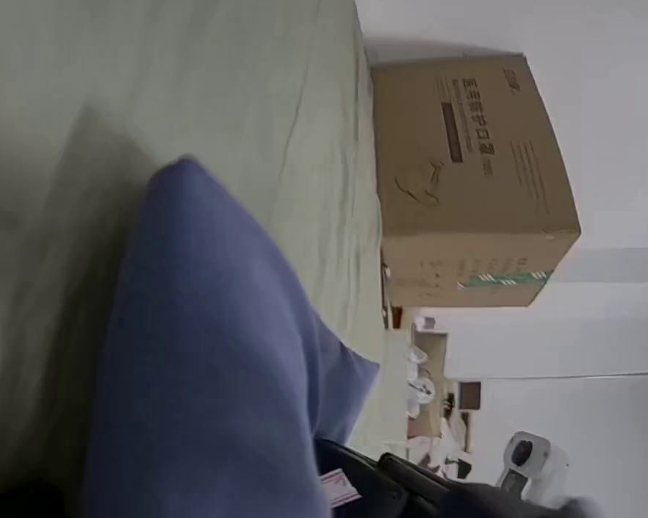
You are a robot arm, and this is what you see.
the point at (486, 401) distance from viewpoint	3.150 m.
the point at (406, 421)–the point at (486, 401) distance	2.608 m.
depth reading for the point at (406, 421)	0.933 m.
